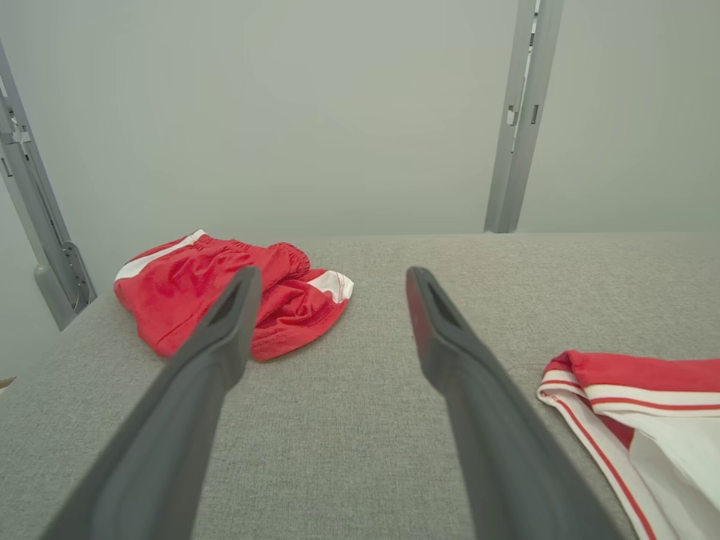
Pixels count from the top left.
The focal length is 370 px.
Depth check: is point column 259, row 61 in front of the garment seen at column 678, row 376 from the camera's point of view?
no
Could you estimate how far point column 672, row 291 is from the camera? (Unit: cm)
38.6 cm from the camera.
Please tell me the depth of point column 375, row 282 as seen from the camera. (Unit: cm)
The camera is 39.2 cm from point column 375, row 282.
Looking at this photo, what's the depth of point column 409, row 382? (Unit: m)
It's 0.276 m away.
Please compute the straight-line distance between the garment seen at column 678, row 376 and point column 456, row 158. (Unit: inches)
About 22.6 in apart.
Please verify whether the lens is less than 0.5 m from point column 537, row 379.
yes
